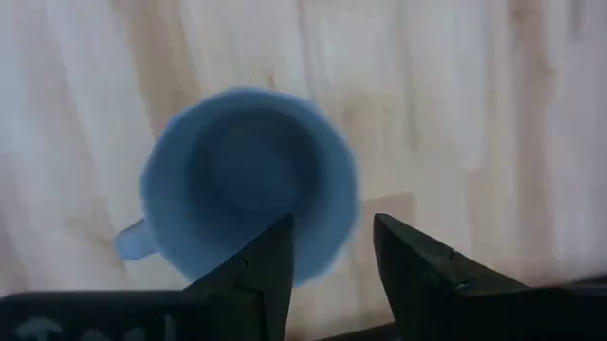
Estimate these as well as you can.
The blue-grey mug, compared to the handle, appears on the right side in the image.
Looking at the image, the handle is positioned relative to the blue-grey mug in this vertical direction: down.
